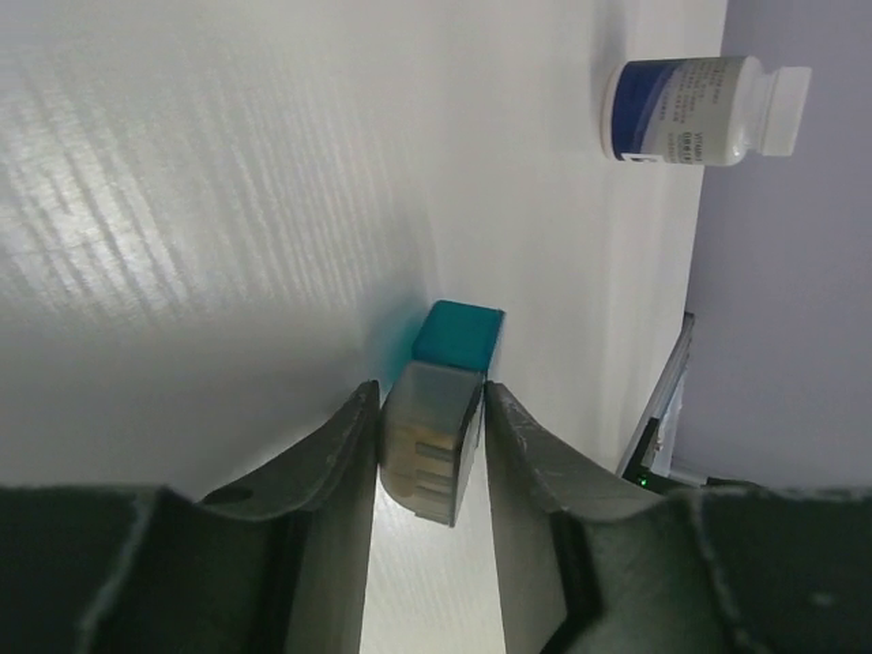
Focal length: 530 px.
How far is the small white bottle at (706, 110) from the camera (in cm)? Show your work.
Physical size ≈ 4.9 cm
Edges: (706, 59), (706, 164)
Size in pixels = 164 − 59 = 105 px
Distance from the camera = focal length × physical size ÷ size in pixels = 530 × 4.9 ÷ 105 = 24.7 cm
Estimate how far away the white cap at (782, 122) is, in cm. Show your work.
Physical size ≈ 3.8 cm
Edges: (777, 154), (793, 67)
Size in pixels = √((793 − 777)² + (154 − 67)²) = 88 px
Distance from the camera = focal length × physical size ÷ size in pixels = 530 × 3.8 ÷ 88 = 22.9 cm
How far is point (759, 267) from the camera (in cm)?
67.6
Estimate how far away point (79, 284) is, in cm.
8.6
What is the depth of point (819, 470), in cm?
78.6
